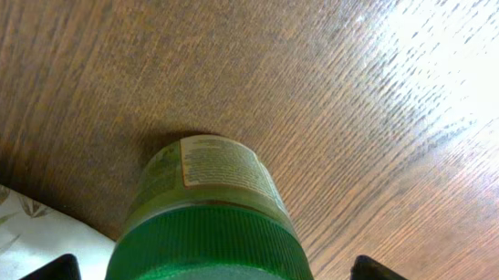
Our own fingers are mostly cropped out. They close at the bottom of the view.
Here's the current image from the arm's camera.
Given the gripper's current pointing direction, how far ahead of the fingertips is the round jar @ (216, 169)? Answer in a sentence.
The approach depth from the fingertips to the round jar @ (216, 169) is about 2.6 centimeters.
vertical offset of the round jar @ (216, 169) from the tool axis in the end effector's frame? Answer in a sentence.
The gripper's vertical error to the round jar @ (216, 169), expressed in its own frame, is 2.4 centimeters up.
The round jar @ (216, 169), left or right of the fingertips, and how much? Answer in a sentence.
With respect to the gripper tips, the lateral displacement of the round jar @ (216, 169) is 0.2 centimeters to the right.
